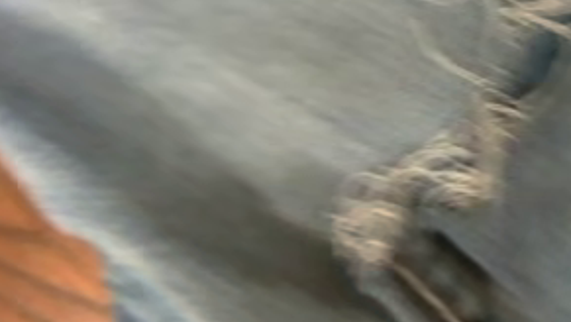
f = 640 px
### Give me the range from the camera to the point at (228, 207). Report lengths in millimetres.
193

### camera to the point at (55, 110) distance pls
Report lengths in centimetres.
20.9

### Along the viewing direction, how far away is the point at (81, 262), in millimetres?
215

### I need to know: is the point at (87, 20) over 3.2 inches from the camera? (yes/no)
Yes

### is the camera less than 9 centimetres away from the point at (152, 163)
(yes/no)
No

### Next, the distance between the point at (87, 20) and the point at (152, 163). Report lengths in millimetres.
46

